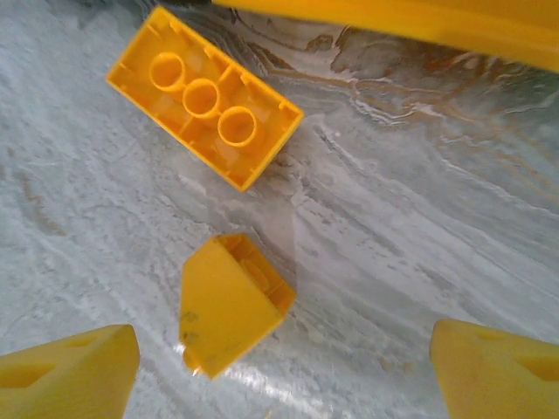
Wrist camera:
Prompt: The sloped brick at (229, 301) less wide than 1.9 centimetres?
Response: no

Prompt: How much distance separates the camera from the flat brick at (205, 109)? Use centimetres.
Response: Looking through the camera, the flat brick at (205, 109) is about 11.5 centimetres away.

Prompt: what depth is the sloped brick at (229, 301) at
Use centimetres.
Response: By my estimate, the sloped brick at (229, 301) is 9.7 centimetres from the camera.

